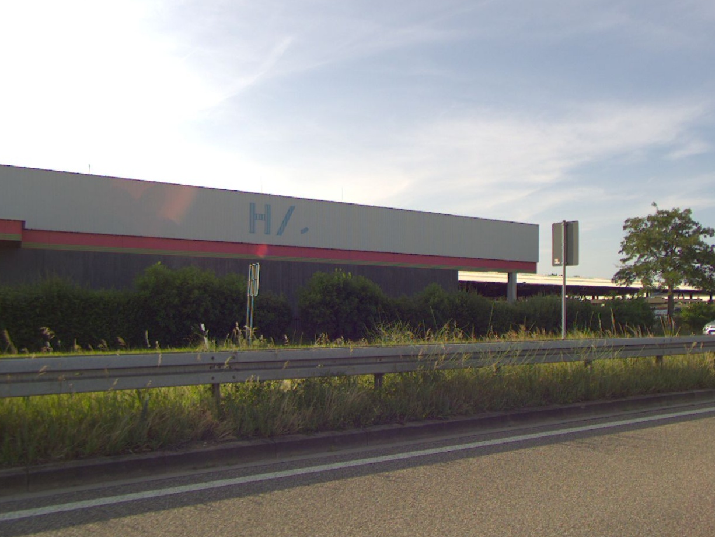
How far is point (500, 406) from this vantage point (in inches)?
273

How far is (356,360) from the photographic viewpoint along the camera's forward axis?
6.69 metres

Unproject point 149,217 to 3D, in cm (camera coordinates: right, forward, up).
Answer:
(-1317, 3643, 312)

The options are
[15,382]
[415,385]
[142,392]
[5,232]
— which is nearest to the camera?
[15,382]

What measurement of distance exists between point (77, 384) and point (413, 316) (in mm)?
30257

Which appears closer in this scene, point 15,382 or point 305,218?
point 15,382

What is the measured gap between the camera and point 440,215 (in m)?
48.7

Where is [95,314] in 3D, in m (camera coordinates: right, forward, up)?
(-11.79, 25.64, -1.98)

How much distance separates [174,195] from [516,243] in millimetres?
31060

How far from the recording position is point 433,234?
1900 inches

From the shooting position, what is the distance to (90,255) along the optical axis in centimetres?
3467

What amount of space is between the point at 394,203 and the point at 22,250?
86.1 ft

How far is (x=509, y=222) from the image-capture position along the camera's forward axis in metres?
52.9

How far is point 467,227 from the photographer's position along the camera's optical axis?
50234 mm

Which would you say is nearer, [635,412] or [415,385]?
[415,385]

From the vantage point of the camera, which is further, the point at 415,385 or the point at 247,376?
the point at 415,385

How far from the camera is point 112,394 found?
5.27 metres

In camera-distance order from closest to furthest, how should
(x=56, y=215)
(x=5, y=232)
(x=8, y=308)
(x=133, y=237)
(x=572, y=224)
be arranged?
(x=572, y=224), (x=8, y=308), (x=5, y=232), (x=56, y=215), (x=133, y=237)

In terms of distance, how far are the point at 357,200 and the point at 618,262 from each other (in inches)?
1065

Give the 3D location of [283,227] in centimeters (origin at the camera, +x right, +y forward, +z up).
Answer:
(-528, 4120, 282)

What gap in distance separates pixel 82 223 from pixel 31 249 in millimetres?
3097

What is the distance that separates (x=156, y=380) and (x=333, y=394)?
1.82 metres

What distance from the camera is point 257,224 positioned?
1582 inches
